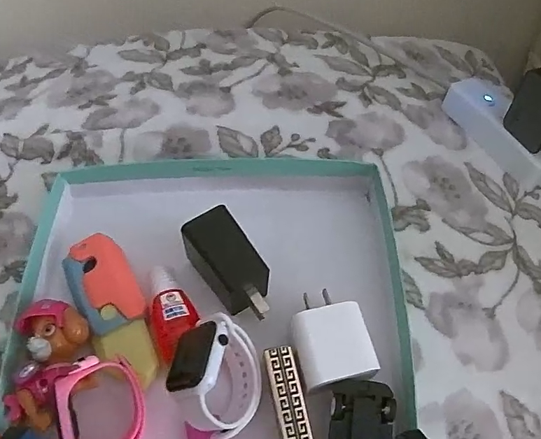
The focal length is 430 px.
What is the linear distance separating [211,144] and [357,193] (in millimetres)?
122

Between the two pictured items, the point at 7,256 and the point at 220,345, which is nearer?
the point at 220,345

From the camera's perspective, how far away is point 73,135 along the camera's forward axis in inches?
13.95

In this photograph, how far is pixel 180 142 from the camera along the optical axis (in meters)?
0.346

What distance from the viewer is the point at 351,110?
37.9 centimetres

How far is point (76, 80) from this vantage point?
414mm

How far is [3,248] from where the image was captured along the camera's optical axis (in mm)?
289

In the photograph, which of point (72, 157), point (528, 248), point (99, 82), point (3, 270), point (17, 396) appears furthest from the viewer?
point (99, 82)

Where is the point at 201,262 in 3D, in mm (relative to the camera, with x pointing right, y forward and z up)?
(-40, 246, -25)

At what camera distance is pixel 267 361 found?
0.723 ft

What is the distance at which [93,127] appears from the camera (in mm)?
364

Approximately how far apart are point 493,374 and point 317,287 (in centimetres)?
13.1

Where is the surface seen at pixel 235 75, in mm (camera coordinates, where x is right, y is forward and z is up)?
(-30, 407, 142)

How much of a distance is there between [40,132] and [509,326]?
1.401 feet

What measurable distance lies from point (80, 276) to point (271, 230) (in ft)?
0.425

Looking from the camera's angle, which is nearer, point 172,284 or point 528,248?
point 172,284

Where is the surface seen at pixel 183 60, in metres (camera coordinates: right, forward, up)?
(-0.085, 0.427, 0.170)

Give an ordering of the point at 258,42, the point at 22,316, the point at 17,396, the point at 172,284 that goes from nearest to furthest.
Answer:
the point at 17,396
the point at 22,316
the point at 172,284
the point at 258,42

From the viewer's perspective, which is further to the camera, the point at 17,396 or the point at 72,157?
the point at 72,157

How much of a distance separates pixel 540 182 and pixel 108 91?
0.418 meters

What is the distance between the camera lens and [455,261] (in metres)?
0.290

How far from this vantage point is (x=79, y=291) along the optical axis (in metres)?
0.244

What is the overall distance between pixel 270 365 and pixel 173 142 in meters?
0.206
